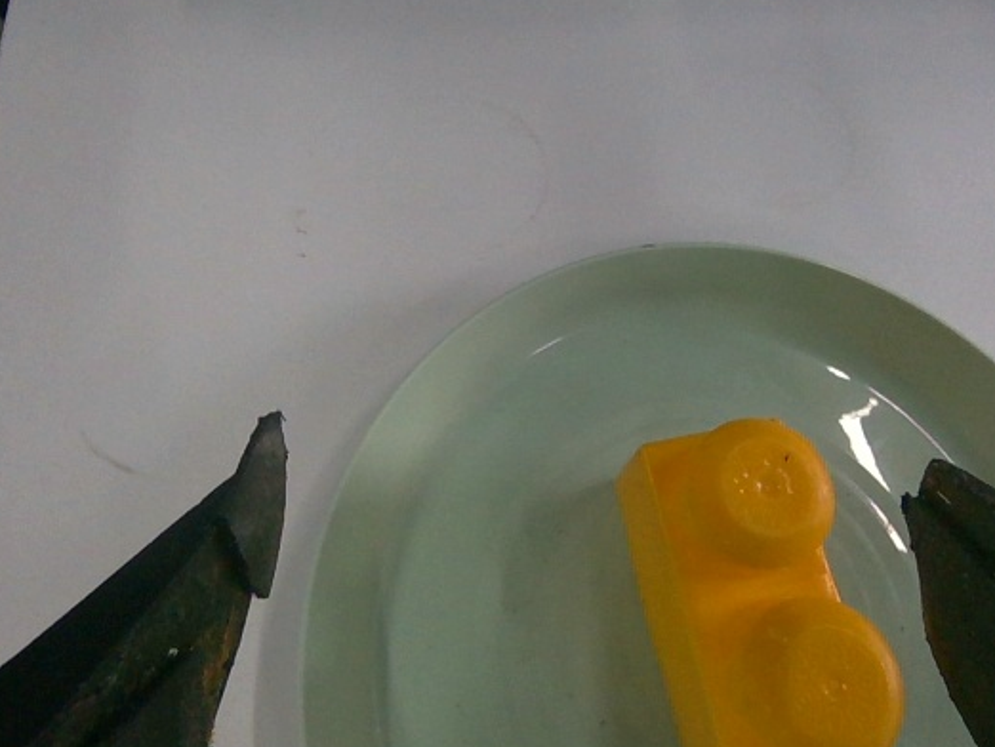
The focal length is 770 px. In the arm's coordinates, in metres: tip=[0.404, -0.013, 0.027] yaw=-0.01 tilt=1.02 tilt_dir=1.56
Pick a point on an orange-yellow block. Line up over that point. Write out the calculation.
Orange-yellow block: at (782, 677)
Spot straight below the gripper: (561, 597)
Offset right in the picture ≈ 0.031 m
Offset up in the picture ≈ -0.020 m
Picture right, in the arm's axes = (cos(yaw), sin(yaw)) = (cos(-0.01), sin(-0.01)) = (1.000, -0.010)
Picture up, in the arm's axes = (-sin(yaw), cos(yaw)) = (0.010, 1.000)
Move = offset right × picture right + offset up × picture up = 0.031 × (1.000, -0.010) + (-0.020) × (0.010, 1.000) = (0.031, -0.020) m
New position = tip + move = (0.404, -0.013) + (0.031, -0.020) = (0.435, -0.033) m
Distance to move = √(0.031² + (-0.020)²) = 0.037 m
Lined up to begin with (within 0.02 m)? 0.037 ≥ 0.02, so no
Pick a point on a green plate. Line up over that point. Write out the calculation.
Green plate: at (477, 639)
Spot straight below the gripper: (561, 597)
Offset right in the picture ≈ -0.019 m
Offset up in the picture ≈ -0.008 m
Picture right, in the arm's axes = (cos(yaw), sin(yaw)) = (cos(-0.01), sin(-0.01)) = (1.000, -0.010)
Picture up, in the arm's axes = (-sin(yaw), cos(yaw)) = (0.010, 1.000)
Move = offset right × picture right + offset up × picture up = -0.019 × (1.000, -0.010) + (-0.008) × (0.010, 1.000) = (-0.019, -0.008) m
New position = tip + move = (0.404, -0.013) + (-0.019, -0.008) = (0.385, -0.021) m
Distance to move = √((-0.019)² + (-0.008)²) = 0.021 m
Lined up to begin with (within 0.02 m)? 0.021 ≥ 0.02, so no
